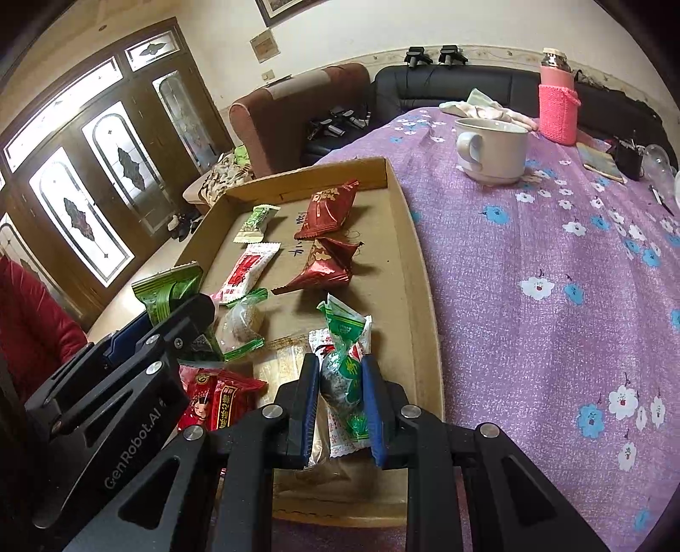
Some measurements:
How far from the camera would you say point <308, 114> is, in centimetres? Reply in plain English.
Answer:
Measured from the camera, point <308, 114> is 115.1 cm away.
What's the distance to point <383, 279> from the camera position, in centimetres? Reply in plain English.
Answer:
Looking through the camera, point <383, 279> is about 19.0 cm away.
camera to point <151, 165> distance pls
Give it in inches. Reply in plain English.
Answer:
Point <151, 165> lies at roughly 80.0 in from the camera.
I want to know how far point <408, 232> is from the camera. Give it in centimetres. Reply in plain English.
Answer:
Point <408, 232> is at a depth of 17.5 cm.
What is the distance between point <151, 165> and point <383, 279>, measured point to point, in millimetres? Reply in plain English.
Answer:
The direct distance between point <151, 165> and point <383, 279> works out to 3049 mm.
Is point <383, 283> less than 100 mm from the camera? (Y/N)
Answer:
N
